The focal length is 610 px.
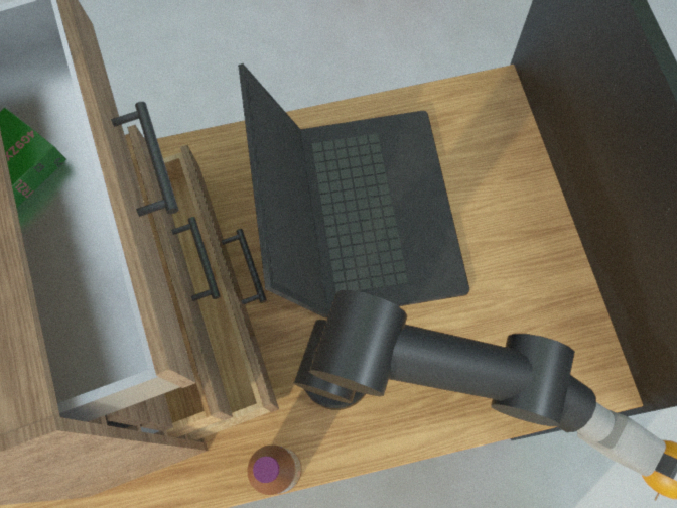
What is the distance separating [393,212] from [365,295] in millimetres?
391

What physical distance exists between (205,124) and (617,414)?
1.673 meters

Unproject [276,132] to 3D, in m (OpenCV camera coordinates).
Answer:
(-0.091, -0.179, 0.911)

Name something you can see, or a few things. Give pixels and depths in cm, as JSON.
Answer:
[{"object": "bottle", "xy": [274, 470], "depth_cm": 73.5}, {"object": "laptop", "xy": [350, 207], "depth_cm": 98.1}]

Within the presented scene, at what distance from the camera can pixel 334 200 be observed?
0.986 m

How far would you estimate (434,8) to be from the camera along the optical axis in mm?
2187

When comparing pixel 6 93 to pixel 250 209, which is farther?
pixel 250 209

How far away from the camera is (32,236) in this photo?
1.962 feet

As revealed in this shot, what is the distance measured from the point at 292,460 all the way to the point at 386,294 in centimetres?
28.3

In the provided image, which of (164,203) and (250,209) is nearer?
(164,203)

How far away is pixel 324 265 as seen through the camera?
951mm

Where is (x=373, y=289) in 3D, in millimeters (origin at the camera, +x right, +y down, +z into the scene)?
(53, 54, 935)

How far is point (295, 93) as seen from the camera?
2.092 m

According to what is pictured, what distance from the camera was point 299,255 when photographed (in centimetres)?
86.7

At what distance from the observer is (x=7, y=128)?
608 millimetres

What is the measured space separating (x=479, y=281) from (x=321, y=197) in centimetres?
28.2

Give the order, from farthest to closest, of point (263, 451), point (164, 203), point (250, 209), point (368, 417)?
point (250, 209) → point (368, 417) → point (263, 451) → point (164, 203)

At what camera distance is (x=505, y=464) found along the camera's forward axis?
5.471ft
